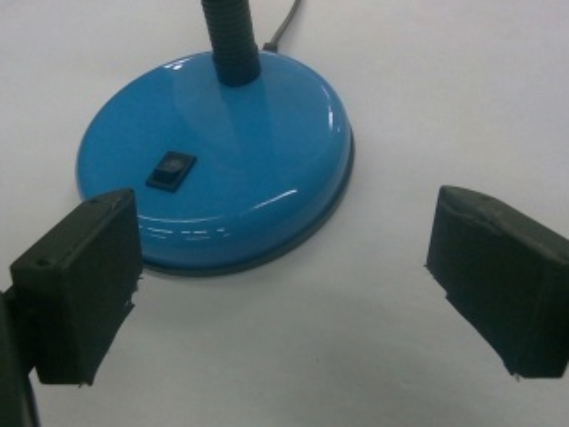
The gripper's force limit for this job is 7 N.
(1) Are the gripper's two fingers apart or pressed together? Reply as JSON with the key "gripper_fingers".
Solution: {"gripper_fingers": "apart"}
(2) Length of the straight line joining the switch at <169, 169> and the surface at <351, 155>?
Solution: 9.0 cm
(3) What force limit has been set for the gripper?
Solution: 7 N
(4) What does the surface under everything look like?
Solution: A plain, whitish flat surface
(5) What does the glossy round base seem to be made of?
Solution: Painted metal or plastic
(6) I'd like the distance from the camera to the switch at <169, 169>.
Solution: 16.7 cm
